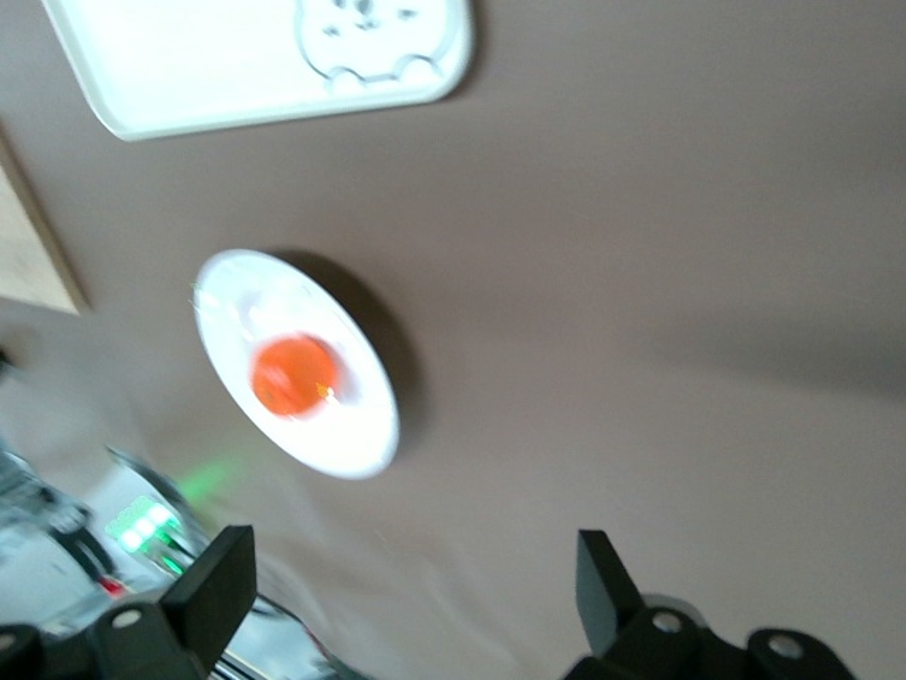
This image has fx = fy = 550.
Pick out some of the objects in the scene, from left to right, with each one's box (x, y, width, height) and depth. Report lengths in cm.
- wooden board: [0, 139, 84, 175], 71.3 cm
- white plate: [44, 0, 429, 140], 43.4 cm
- white plate: [194, 249, 205, 230], 48.9 cm
- orange ball: [251, 334, 89, 82], 45.3 cm

